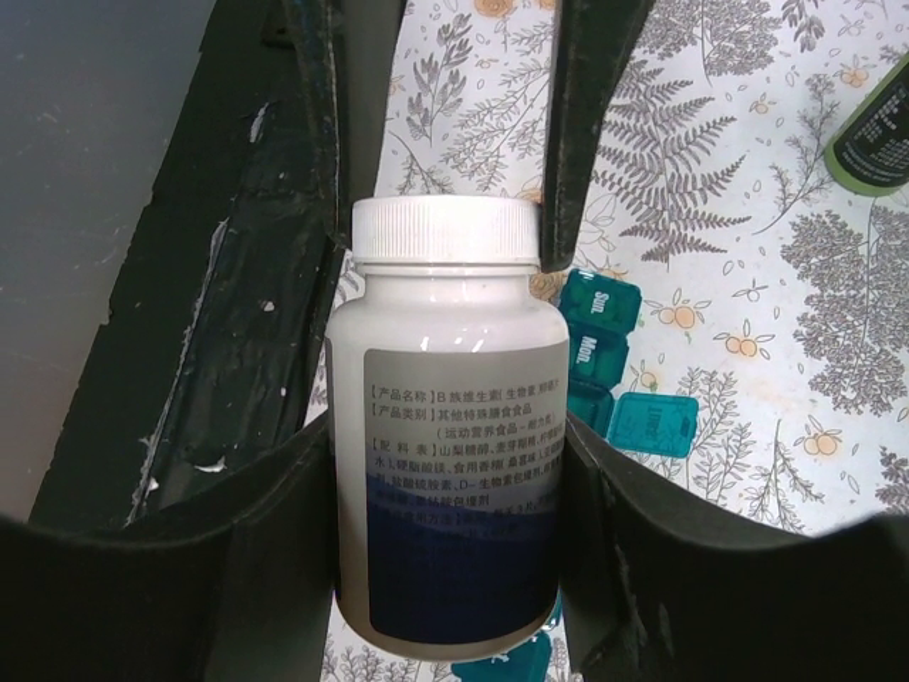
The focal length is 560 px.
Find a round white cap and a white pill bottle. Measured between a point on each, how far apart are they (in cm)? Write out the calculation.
Round white cap: pixel (441, 228), depth ≈ 9.4 cm
White pill bottle: pixel (446, 358), depth ≈ 9.3 cm
Difference in the image plane ≈ 2.2 cm
Depth difference = 9.4 − 9.3 = 0.1 cm
Straight-line distance = √(difference in the image plane² + depth difference²) = √(2.2² + 0.1²) = 2.2 cm
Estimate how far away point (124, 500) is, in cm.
28.6
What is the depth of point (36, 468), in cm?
29.5
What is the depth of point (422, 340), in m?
0.094
